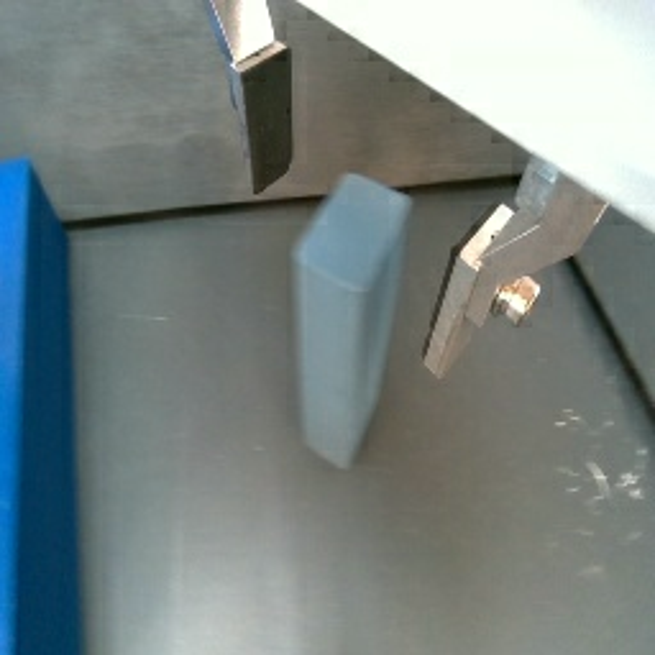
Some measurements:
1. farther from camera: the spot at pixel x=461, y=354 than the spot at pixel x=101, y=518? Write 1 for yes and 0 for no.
1
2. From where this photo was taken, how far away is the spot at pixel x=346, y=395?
0.160m
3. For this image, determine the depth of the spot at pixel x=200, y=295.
0.256m
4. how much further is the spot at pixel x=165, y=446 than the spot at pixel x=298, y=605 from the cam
0.035m
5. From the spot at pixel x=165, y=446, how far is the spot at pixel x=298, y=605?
0.090m
